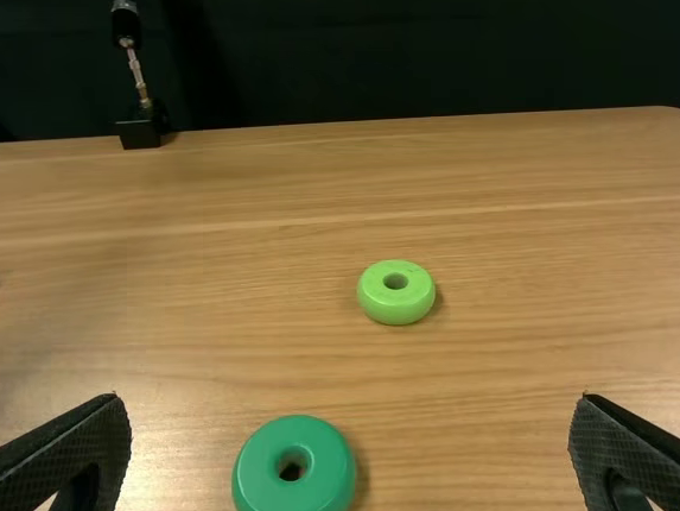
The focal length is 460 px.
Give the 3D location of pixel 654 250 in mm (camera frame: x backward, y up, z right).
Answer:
(-361, 4, 252)

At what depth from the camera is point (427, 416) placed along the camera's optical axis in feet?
0.831

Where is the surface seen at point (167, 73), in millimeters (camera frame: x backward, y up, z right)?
(-685, 272, -256)

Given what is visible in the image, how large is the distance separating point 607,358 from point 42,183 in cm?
55.7

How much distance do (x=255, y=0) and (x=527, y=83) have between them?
0.415 m

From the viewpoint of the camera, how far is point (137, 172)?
20.14 inches

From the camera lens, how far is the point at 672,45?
65.5 centimetres

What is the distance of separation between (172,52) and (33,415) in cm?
56.2

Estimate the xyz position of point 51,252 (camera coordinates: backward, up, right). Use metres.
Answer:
(-0.398, 0.003, -0.249)

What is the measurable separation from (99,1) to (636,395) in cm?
76.2

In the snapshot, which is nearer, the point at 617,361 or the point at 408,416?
the point at 408,416

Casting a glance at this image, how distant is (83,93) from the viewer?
2.319 ft

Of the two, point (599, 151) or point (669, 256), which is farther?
point (599, 151)

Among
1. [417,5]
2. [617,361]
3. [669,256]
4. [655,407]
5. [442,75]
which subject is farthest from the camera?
[442,75]

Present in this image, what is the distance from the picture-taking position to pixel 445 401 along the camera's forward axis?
26.0cm

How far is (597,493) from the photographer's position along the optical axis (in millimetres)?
83

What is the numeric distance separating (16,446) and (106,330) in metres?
0.273

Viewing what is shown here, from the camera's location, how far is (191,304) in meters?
0.335

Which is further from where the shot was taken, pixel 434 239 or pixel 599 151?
pixel 599 151

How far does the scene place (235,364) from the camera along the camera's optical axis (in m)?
0.290

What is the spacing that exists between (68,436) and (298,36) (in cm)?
67.2

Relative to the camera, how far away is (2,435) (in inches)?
10.13

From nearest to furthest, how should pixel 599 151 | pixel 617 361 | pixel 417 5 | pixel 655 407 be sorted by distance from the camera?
pixel 655 407
pixel 617 361
pixel 599 151
pixel 417 5
